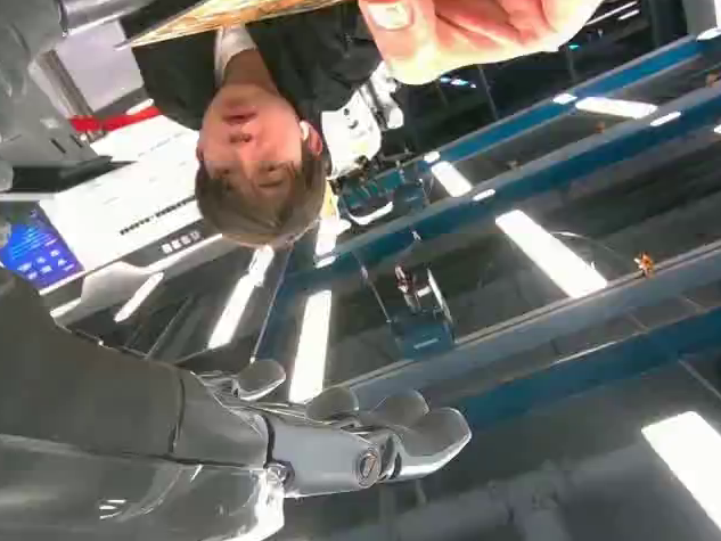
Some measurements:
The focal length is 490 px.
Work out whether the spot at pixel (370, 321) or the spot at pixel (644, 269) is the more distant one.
spot at pixel (370, 321)
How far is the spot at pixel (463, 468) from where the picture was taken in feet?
7.8
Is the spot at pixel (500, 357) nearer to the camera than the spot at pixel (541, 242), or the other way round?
spot at pixel (500, 357)
